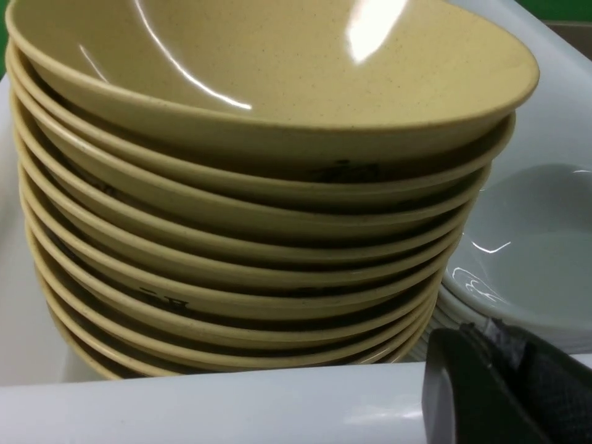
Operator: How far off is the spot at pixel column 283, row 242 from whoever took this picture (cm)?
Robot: It's roughly 19.2 cm from the lens.
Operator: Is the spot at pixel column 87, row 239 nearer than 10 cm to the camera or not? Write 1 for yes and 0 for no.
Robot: 0
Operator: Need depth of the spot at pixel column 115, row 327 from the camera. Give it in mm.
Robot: That's 218 mm.
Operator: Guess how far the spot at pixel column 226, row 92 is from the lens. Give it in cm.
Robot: That's 33.1 cm.
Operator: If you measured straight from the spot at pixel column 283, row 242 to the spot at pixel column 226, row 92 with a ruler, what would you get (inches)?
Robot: approx 6.6 in
